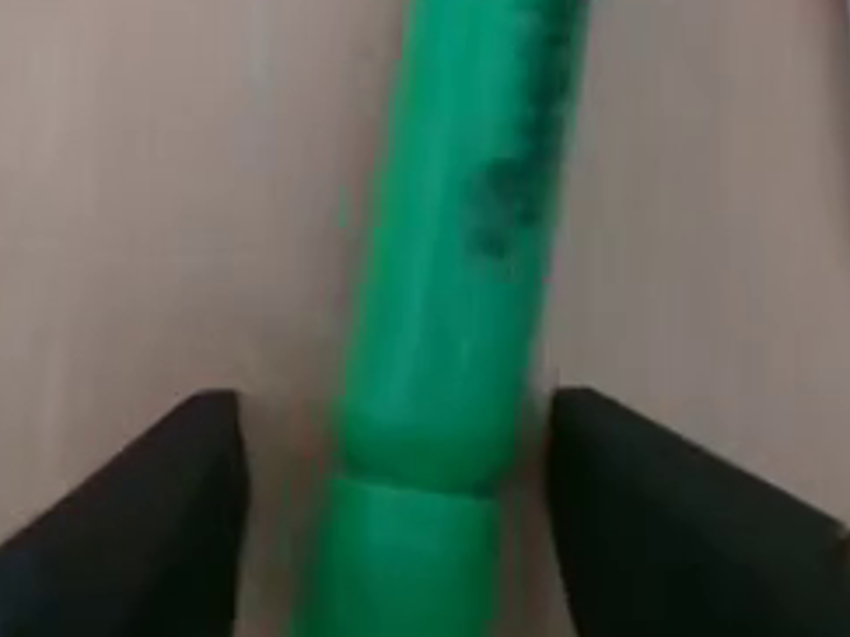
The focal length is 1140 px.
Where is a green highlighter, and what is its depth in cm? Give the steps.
Location: (473, 211)
Endpoints: (376, 199), (549, 227)
Span in the image = sqrt((549 - 376)^2 + (227 - 199)^2) = 175 px
Physical span: about 1.5 cm
Depth = focal length * physical span / span in the image = 1140 * 1.5 / 175 = 9.8 cm
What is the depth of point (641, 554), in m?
0.082
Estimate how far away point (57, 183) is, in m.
0.109
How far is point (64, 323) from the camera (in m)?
0.107
